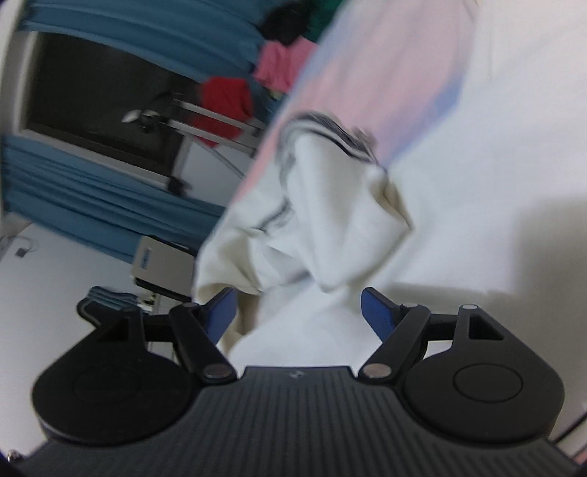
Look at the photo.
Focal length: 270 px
[request] Estimate how far from the lens point (x=116, y=275) is. Roughly is fine.
[reply] 181 cm, roughly.
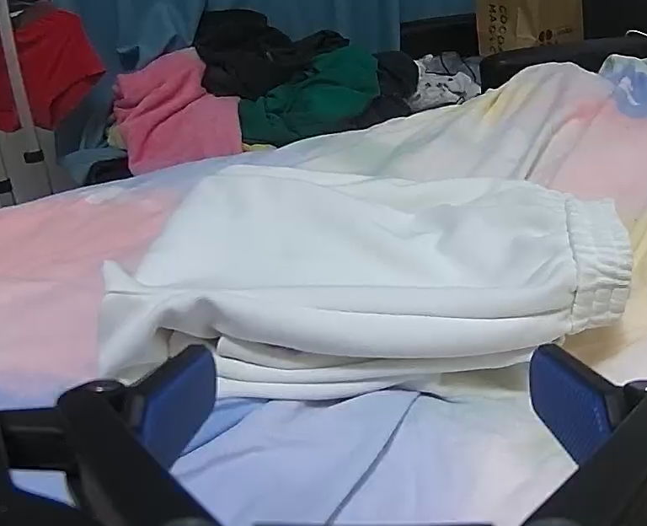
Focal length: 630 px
[request] Estimate how far from the lens point (x=493, y=104) is. Roughly is fine.
[reply] 86 cm, roughly.
